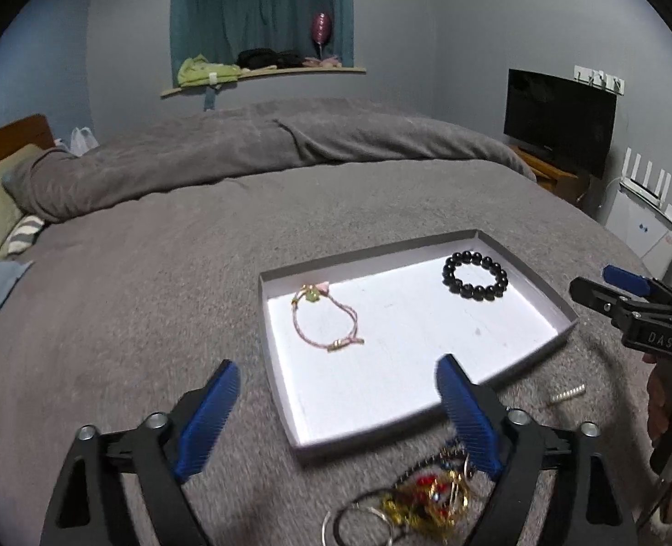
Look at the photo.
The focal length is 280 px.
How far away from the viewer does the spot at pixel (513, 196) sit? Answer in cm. ~54.8 cm
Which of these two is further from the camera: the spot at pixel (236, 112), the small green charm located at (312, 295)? The spot at pixel (236, 112)
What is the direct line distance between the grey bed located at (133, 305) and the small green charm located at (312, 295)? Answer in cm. ~24.7 cm
